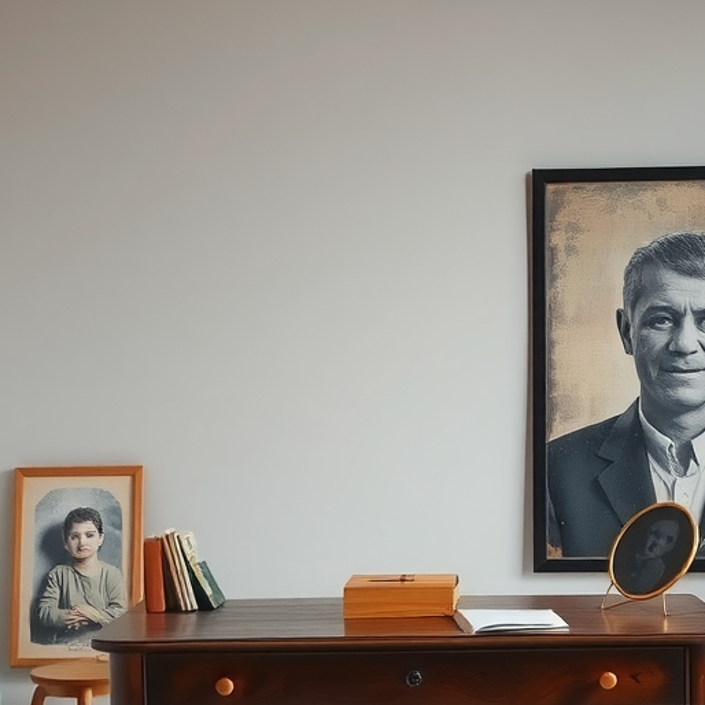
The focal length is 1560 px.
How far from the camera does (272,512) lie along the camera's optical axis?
17.7 feet

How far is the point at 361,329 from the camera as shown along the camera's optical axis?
17.7ft

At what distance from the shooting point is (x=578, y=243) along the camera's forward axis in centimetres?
528

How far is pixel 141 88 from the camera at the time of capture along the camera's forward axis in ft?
18.2

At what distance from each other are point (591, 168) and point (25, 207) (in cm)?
197

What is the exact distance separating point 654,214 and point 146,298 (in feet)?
5.79

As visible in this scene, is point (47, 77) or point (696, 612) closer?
point (696, 612)

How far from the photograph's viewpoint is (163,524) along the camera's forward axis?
5480 millimetres

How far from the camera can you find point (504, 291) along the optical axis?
534 centimetres

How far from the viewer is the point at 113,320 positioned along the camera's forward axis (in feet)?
18.1

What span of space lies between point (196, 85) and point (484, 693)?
306cm

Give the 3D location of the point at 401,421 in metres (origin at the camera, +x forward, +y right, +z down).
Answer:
(5.36, 0.17, 0.24)

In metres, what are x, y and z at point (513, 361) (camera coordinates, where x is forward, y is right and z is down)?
(5.32, 0.55, 0.03)

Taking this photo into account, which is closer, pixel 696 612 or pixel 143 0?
pixel 696 612

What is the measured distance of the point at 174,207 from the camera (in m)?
5.49

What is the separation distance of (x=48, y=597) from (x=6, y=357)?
861 mm

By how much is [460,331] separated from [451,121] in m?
0.71

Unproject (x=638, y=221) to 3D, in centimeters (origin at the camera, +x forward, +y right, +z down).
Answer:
(525, 96, -44)

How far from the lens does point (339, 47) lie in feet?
17.9

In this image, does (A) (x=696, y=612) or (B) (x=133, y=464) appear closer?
(A) (x=696, y=612)

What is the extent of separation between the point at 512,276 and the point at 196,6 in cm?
144
